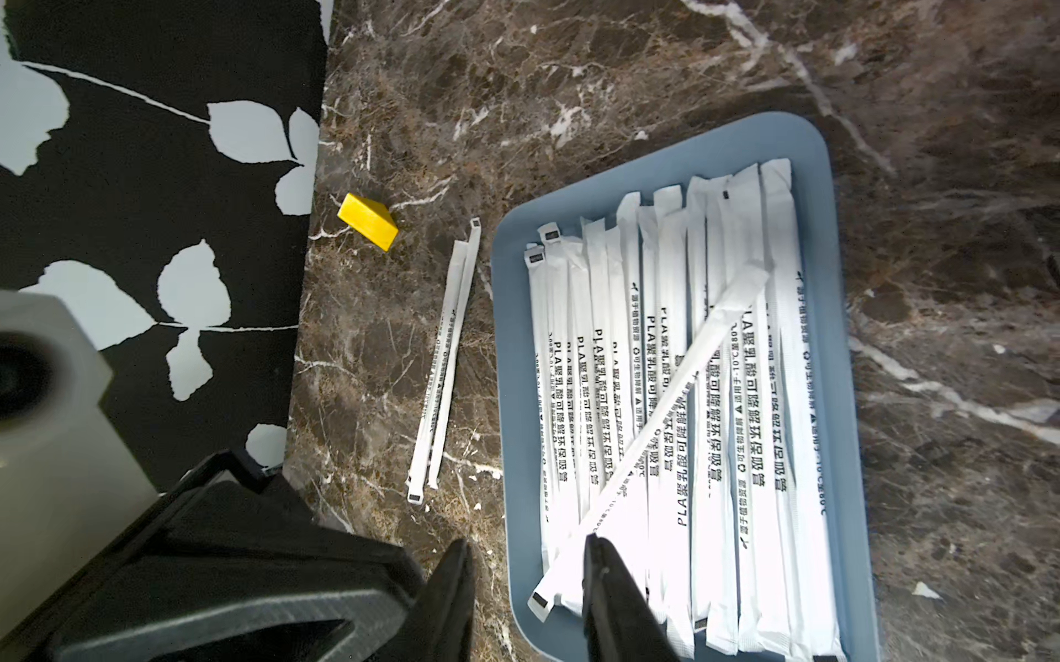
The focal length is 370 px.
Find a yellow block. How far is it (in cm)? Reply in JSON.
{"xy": [366, 214], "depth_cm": 38.7}
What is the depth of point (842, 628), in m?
0.175
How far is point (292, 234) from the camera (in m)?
0.533
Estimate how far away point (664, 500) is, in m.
0.221
